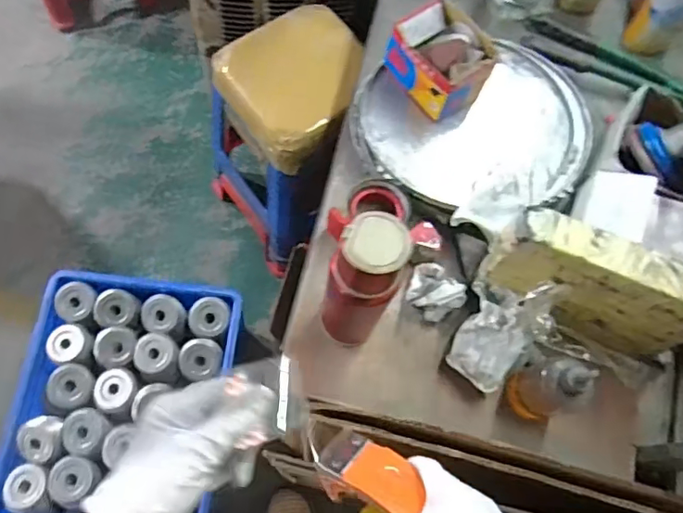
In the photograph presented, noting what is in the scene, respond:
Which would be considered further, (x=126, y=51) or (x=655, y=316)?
(x=126, y=51)

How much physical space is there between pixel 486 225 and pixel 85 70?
1625mm

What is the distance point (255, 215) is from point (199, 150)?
0.40m

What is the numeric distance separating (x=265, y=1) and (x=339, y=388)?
94.2 cm

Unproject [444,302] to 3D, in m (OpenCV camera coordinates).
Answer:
(0.125, 0.058, 0.700)

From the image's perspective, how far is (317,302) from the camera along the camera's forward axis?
72.1 cm

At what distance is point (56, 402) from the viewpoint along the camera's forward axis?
40.63 inches

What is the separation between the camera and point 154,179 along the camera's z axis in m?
1.63

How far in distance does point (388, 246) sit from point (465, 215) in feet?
0.85

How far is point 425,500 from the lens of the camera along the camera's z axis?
20.39 inches

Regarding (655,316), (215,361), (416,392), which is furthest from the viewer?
(215,361)

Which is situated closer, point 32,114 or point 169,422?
point 169,422

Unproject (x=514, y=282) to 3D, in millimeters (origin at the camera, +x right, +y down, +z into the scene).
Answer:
(205, 31, 688)

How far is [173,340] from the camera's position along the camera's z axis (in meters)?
1.12

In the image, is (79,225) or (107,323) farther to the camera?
(79,225)

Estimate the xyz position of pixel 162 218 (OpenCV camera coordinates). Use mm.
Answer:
(-538, -114, 1578)

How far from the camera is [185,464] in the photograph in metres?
0.30

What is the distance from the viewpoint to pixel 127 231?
1537 mm

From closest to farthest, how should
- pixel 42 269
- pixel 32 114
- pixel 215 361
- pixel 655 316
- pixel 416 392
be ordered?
pixel 655 316 → pixel 416 392 → pixel 215 361 → pixel 42 269 → pixel 32 114

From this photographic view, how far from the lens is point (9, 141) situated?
161.2 cm

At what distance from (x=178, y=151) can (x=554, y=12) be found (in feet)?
3.69

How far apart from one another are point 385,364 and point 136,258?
101.1cm

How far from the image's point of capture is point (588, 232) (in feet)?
1.96
